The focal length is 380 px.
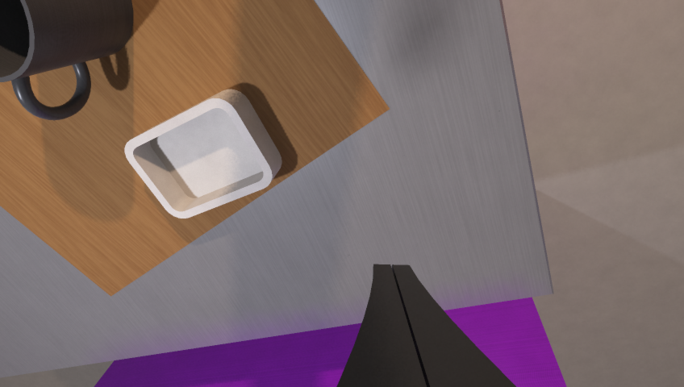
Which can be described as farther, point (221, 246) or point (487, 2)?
point (221, 246)

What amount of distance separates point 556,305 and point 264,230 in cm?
148.0

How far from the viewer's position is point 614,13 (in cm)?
97.6

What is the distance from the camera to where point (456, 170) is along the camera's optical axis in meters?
0.32

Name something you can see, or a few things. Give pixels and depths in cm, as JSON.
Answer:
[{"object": "mug", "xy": [59, 44], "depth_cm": 23.9}, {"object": "tray", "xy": [206, 155], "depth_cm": 34.5}]

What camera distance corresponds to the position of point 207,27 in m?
0.29

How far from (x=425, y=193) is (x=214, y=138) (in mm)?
194

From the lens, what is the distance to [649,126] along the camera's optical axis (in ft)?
3.60

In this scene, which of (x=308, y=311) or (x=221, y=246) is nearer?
(x=221, y=246)

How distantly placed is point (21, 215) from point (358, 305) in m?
0.39

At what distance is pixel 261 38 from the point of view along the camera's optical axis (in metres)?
0.29

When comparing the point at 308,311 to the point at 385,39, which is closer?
the point at 385,39

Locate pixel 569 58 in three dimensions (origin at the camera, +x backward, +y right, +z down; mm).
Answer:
(-1043, 631, -375)

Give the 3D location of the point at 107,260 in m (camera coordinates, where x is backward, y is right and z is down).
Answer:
(-0.440, -0.275, 0.078)

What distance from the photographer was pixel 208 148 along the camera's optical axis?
342 millimetres

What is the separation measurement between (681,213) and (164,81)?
5.053ft

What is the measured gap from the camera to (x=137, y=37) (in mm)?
304

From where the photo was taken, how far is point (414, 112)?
0.984ft
